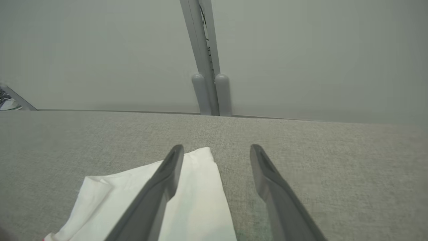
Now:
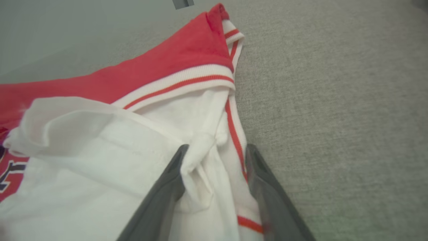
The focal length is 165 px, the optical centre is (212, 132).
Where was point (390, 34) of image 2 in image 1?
out of view
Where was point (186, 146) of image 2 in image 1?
moved
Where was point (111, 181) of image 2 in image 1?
out of view
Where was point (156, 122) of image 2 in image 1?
out of view
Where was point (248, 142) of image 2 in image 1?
moved
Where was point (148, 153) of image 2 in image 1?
out of view
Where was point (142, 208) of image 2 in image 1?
on the gripper
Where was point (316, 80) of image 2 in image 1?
out of view
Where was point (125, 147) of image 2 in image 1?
out of view
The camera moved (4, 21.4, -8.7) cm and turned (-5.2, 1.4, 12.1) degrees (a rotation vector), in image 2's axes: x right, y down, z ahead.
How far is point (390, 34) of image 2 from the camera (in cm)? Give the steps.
Match in image 1: out of view, so can't triangulate
Depth by eye ≈ 11.1 cm
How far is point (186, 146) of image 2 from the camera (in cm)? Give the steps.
Match in image 1: it moved, so can't triangulate
Depth by eye ≈ 9.8 cm
